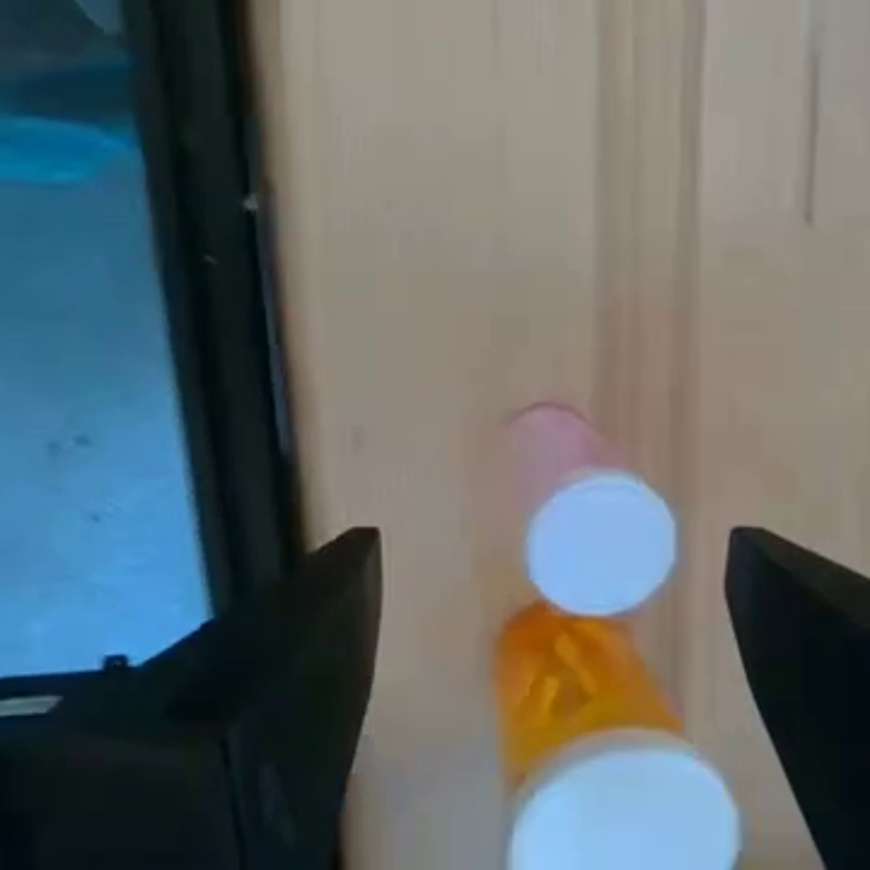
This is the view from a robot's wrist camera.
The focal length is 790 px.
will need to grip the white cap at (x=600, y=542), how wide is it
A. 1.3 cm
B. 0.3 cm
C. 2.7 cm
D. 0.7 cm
C
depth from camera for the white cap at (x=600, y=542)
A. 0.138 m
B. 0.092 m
A
